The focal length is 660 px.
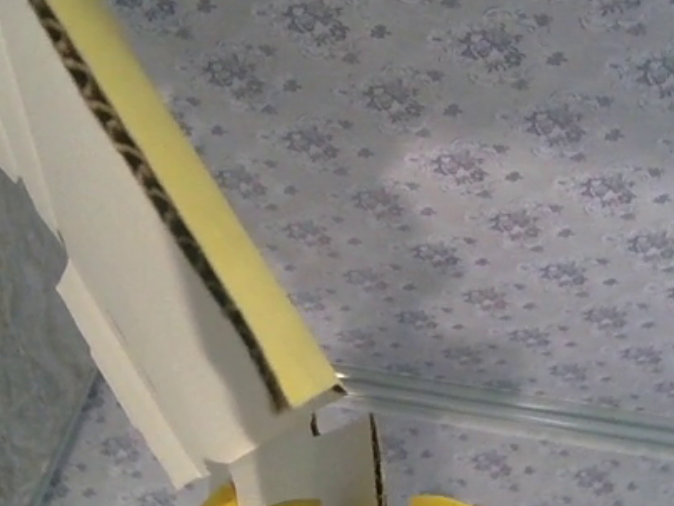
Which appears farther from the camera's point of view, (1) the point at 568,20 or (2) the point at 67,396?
(2) the point at 67,396

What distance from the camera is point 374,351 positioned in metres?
0.811

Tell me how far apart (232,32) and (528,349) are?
48.7 centimetres

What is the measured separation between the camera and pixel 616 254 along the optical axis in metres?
0.621

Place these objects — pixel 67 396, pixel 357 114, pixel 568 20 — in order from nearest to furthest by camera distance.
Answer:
pixel 568 20 < pixel 357 114 < pixel 67 396

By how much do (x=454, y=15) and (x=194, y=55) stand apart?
0.668ft

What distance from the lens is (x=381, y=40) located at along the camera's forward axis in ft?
1.610

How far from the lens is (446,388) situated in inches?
33.03

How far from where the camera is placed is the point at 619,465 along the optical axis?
2.671 feet

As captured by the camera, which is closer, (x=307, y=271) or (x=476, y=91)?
(x=476, y=91)

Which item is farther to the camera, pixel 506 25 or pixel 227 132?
pixel 227 132

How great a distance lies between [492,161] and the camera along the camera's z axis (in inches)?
21.98

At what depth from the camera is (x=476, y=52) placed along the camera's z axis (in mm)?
486

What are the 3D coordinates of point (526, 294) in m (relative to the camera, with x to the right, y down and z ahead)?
(0.200, 0.044, 0.687)

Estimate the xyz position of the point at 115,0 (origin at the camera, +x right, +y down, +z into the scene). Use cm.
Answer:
(-16.4, -18.7, 49.7)

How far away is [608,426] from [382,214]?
0.456 m

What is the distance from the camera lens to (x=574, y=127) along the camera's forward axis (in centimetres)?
52.1

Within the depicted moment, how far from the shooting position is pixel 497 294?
694 millimetres

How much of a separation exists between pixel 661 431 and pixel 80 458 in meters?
0.736

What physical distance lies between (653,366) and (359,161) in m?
0.442

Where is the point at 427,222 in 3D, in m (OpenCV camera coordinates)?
(0.087, -0.028, 0.627)

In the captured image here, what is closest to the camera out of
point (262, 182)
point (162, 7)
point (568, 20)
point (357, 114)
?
point (568, 20)

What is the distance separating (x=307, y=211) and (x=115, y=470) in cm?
40.4
